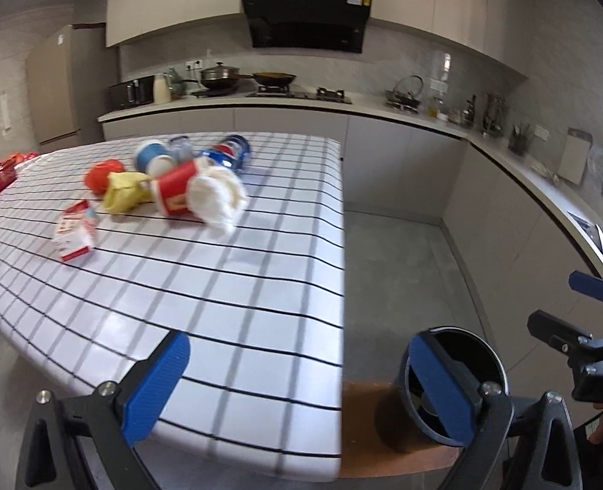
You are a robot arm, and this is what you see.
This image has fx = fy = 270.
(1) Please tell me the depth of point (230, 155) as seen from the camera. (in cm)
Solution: 35.9cm.
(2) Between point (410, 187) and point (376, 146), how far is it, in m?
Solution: 0.392m.
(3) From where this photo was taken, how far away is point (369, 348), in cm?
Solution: 109.1cm.
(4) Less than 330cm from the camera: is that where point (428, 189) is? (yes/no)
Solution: Yes.
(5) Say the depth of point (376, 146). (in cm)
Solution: 159.5cm.
